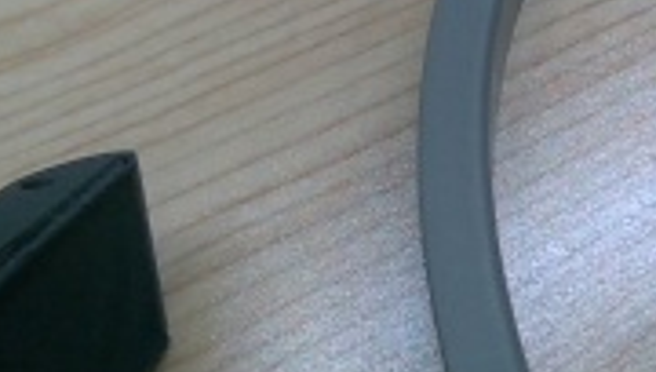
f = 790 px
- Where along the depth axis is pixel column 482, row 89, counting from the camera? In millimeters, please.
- ~90 mm
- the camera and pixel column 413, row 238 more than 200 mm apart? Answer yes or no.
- No
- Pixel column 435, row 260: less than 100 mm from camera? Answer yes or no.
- Yes
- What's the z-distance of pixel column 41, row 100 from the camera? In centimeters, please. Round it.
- ~12 cm
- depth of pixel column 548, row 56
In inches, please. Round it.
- ~4 in
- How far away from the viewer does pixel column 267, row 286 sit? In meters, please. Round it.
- ~0.10 m
